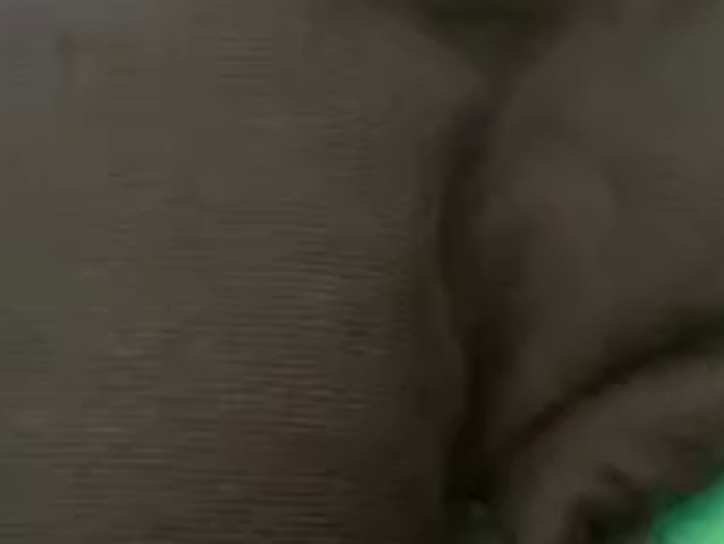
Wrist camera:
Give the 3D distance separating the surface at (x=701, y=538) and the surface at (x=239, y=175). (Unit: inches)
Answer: about 2.2 in
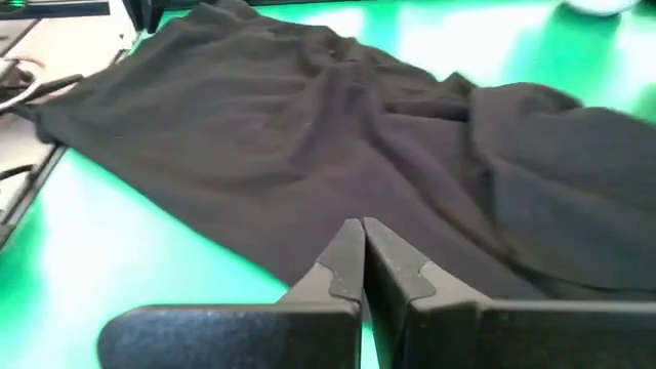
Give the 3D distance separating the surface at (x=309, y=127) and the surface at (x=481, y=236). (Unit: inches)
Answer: about 6.5 in
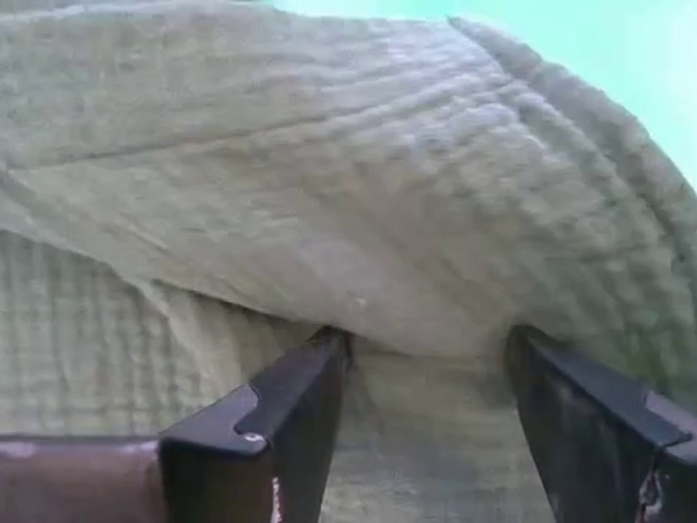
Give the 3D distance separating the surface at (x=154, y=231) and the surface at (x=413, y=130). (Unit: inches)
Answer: about 2.4 in
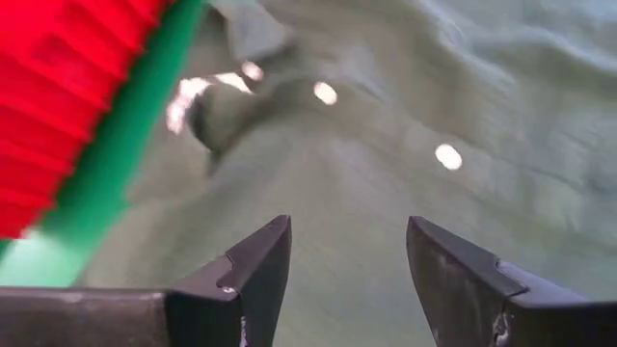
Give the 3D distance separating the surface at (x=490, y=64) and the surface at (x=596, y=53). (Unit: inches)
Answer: about 2.3 in
